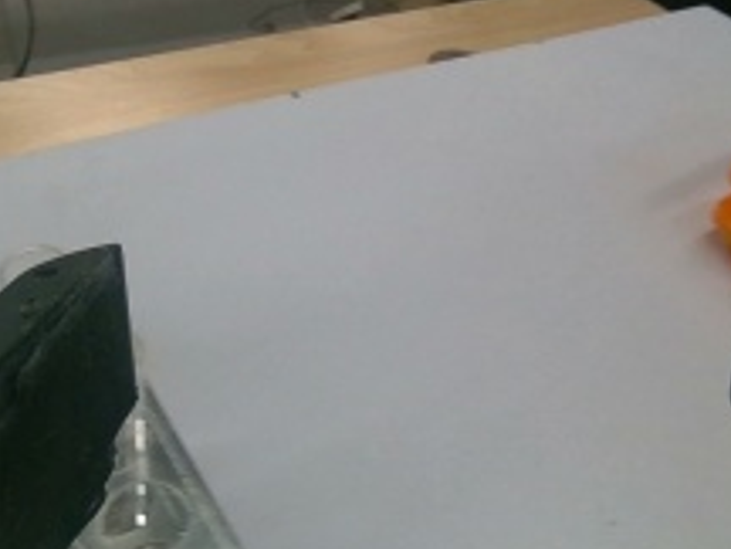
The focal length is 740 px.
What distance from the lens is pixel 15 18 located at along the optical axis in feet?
4.88

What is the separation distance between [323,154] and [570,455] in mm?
200

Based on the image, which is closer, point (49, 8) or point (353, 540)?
point (353, 540)

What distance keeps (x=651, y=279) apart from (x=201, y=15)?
172.6 cm

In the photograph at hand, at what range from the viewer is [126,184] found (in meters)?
0.35

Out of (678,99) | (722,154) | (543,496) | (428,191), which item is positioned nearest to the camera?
(543,496)

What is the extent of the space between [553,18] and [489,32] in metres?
0.07

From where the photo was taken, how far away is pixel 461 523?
0.25m

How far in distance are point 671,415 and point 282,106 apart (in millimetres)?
257

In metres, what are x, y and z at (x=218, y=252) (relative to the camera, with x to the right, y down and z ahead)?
(-0.065, -0.010, 0.326)

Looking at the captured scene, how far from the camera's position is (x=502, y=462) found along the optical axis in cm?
27.0

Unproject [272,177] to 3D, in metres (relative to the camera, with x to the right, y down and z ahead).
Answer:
(-0.047, -0.049, 0.369)

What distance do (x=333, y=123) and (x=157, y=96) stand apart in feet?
0.37

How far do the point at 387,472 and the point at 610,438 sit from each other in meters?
0.09

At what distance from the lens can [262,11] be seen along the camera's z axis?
1907 mm

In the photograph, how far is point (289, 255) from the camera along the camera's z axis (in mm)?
332

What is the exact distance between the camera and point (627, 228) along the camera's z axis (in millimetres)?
381

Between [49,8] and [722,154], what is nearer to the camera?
[722,154]

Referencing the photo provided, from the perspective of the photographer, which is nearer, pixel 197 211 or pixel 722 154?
pixel 197 211

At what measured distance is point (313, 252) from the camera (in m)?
0.34

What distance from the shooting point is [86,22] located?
1.75 metres

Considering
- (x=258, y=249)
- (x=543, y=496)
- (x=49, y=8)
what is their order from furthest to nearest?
(x=49, y=8)
(x=258, y=249)
(x=543, y=496)

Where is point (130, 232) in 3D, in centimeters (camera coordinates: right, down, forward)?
(-10.5, -1.9, 32.7)
